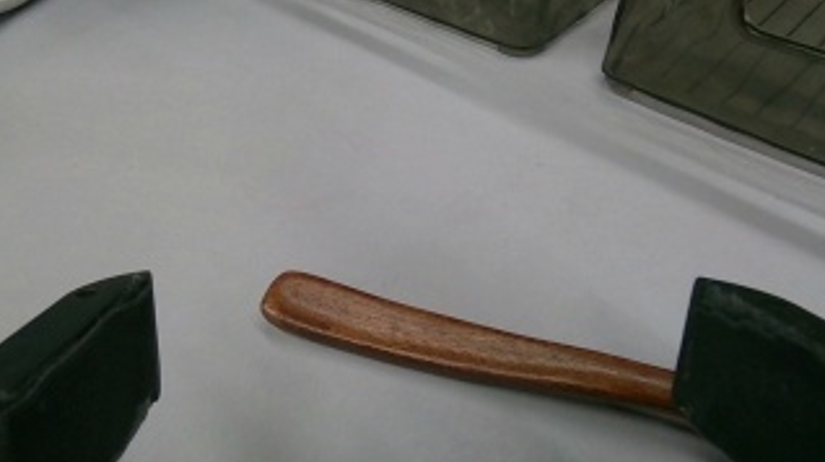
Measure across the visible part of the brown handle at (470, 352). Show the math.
Physical size ≈ 1.3 cm
Endpoints: (464, 378), (478, 325)
Apparent size = sqrt((478 - 464)^2 + (378 - 325)^2) = 55 px
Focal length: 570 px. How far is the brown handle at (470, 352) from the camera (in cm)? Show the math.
Distance from the camera = focal length * physical size / apparent size = 570 * 1.3 / 55 = 13.5 cm
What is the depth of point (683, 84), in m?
0.174
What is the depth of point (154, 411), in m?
0.135
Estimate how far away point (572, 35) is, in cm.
21.7
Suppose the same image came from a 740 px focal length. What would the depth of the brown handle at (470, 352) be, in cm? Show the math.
Distance from the camera = focal length * physical size / apparent size = 740 * 1.3 / 55 = 17.5 cm
